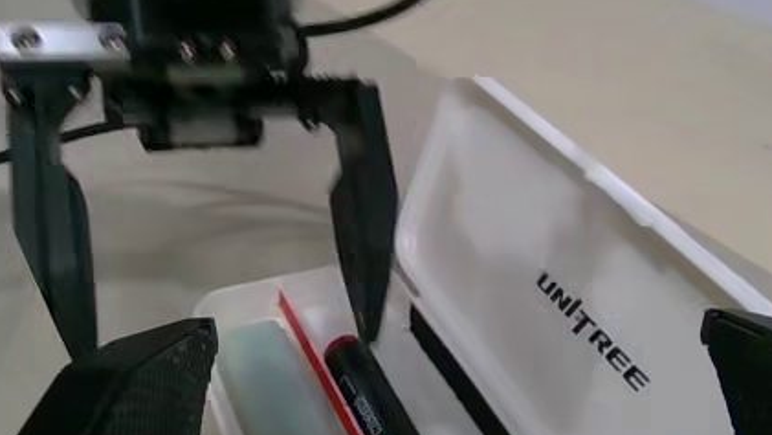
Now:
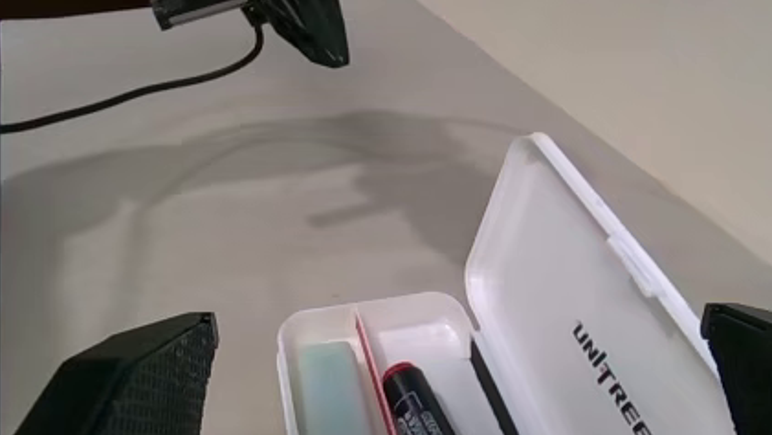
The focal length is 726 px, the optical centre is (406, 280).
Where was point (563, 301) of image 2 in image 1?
[521, 251]
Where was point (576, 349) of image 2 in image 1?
[543, 301]
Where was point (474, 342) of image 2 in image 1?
[415, 309]
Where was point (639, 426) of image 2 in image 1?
[630, 372]
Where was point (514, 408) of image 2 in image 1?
[472, 373]
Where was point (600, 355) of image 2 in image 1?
[574, 302]
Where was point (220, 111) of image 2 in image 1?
hidden
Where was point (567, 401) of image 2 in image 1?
[536, 357]
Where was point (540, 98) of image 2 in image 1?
[429, 66]
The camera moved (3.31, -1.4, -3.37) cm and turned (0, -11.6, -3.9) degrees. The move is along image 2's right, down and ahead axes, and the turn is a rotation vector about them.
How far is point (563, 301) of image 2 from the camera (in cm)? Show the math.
Match in image 1: (521, 251)
Lens distortion: small
Corrected for the turn = (521, 251) rotated by (0, 11.6, 3.9) degrees = (681, 263)
Disparity in x = 681 − 563 = 118 px
Pixels from centre = 681 − 406 = 275 px
Depth = (focal length × move right − pixels from centre × move ahead) ÷ disparity = (726 × 3.31 − 275 × (-3.37)) ÷ 118 = (2403.06 − (-926.75)) ÷ 118 = 3329.81 ÷ 118 = 28.2 cm
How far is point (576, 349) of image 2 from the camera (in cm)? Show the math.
Match in image 1: (543, 301)
Lens distortion: small
Corrected for the turn = (543, 301) rotated by (0, 11.6, 3.9) degrees = (702, 317)
Disparity in x = 702 − 576 = 126 px
Pixels from centre = 702 − 406 = 296 px
Depth = (focal length × move right − pixels from centre × move ahead) ÷ disparity = (726 × 3.31 − 296 × (-3.37)) ÷ 126 = (2403.06 − (-997.52)) ÷ 126 = 3400.58 ÷ 126 = 27.0 cm
